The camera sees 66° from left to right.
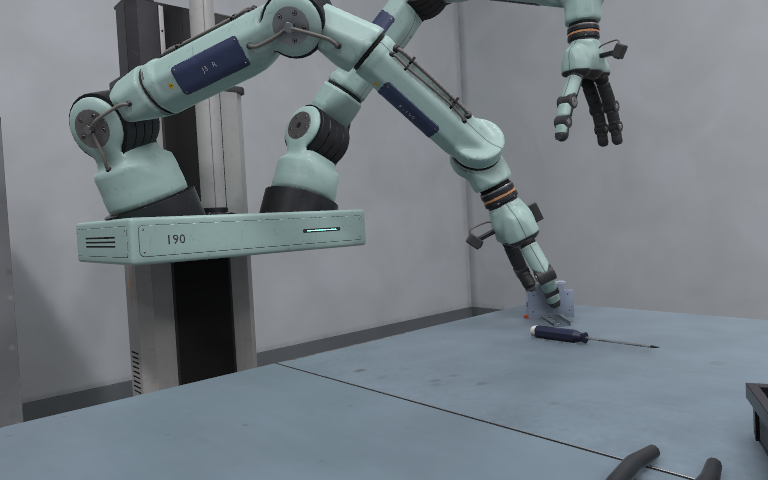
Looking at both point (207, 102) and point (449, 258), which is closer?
point (207, 102)

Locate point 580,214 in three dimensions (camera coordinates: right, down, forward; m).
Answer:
(1.017, -0.132, 3.036)

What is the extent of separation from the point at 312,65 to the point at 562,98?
196.0 cm

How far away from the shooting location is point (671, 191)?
2692 mm

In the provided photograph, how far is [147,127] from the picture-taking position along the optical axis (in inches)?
42.01

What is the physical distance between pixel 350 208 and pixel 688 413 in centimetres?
252.0

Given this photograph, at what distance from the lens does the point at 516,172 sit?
10.865 feet

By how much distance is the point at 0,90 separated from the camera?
1978 mm

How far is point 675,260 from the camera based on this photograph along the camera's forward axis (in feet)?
8.851

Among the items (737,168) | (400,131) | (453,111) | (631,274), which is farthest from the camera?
(400,131)

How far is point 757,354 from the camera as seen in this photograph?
710mm

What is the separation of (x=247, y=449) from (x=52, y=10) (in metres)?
2.156

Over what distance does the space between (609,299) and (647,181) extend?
0.612m

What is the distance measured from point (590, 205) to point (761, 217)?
76.3 centimetres

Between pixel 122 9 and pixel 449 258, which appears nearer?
pixel 122 9

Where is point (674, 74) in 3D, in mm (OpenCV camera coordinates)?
(1312, -748, 2650)

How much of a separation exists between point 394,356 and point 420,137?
2.643 meters

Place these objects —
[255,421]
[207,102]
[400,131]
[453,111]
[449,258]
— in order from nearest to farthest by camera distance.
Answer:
[255,421] < [453,111] < [207,102] < [400,131] < [449,258]

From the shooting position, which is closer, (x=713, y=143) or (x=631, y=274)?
(x=713, y=143)

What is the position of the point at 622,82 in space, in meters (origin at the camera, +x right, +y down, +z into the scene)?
(1.150, -0.760, 2.829)

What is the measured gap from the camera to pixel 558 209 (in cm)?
312.9

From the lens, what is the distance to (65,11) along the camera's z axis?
2113 mm

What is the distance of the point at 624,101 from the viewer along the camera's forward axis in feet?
9.277
